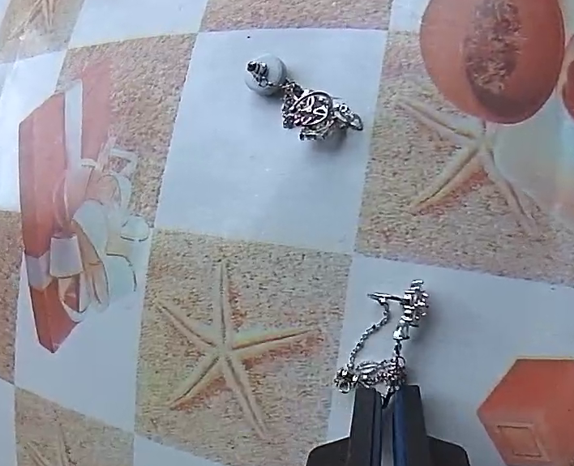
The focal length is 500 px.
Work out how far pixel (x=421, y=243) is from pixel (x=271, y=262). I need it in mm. 41 millimeters
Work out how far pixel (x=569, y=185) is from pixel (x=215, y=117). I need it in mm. 104 millimeters
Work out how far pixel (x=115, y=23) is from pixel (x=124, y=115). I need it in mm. 42 millimeters
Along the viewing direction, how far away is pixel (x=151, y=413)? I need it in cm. 14.7 centimeters
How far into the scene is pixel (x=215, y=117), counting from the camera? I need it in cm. 15.1 centimeters
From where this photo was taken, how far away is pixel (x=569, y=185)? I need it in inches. 4.5 inches
